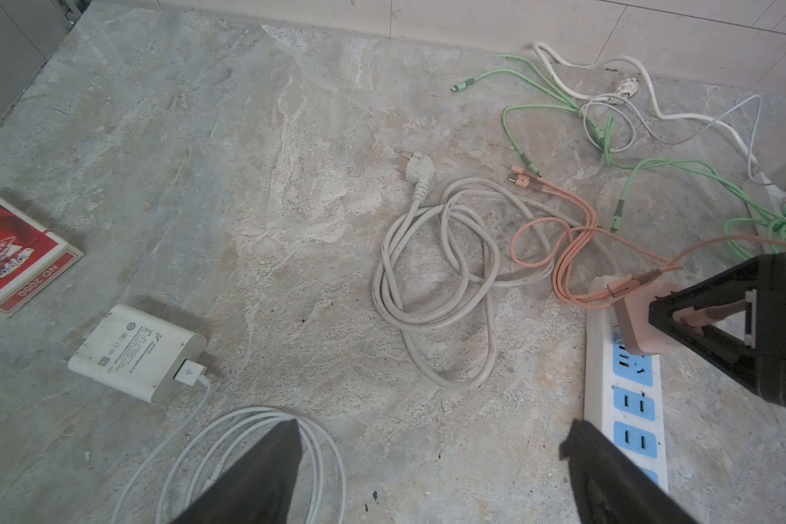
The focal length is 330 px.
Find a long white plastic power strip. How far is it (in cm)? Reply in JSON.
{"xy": [624, 383], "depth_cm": 26.3}
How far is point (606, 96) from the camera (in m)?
0.45
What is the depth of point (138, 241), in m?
0.27
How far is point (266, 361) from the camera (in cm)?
24.9
